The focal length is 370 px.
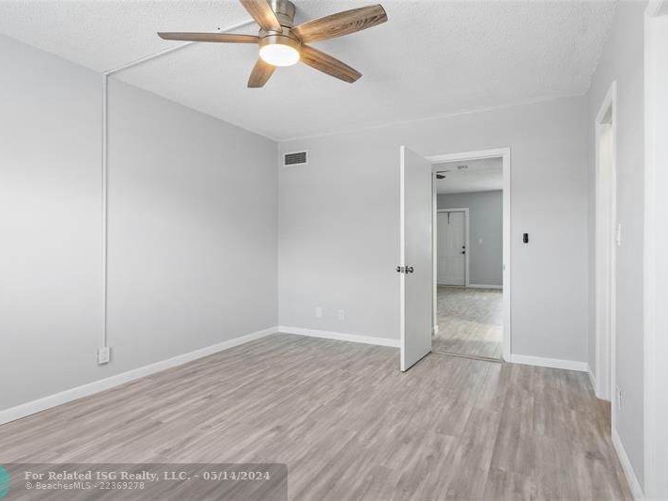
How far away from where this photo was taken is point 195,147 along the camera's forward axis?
389 cm

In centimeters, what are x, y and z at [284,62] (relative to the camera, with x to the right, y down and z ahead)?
(-30, -113, 224)

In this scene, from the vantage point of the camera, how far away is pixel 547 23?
228 centimetres

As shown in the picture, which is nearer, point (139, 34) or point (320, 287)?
point (139, 34)

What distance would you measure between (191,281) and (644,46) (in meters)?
3.80

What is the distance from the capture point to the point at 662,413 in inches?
55.1

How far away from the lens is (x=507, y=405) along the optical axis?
2652 millimetres

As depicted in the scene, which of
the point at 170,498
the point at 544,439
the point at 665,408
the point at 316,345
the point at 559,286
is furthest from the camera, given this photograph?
the point at 316,345

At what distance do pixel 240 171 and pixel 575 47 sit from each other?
3.44m

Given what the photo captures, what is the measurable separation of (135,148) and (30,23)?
3.53ft

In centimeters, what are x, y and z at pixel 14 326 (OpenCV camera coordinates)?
(-215, 51, 259)

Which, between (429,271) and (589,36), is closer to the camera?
(589,36)

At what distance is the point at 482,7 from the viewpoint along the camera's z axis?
213 centimetres

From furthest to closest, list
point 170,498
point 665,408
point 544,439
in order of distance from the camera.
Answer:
point 544,439, point 170,498, point 665,408

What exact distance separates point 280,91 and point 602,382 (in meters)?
3.58

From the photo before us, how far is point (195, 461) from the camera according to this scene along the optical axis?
2.03 metres

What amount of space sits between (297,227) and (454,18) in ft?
10.4

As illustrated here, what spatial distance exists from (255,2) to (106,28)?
1.27 m

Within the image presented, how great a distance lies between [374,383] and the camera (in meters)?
3.13

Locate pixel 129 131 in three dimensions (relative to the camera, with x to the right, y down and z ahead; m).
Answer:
(-1.77, -1.03, 3.28)

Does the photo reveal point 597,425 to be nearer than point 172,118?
Yes

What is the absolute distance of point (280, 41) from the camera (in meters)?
2.06

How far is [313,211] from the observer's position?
15.8ft
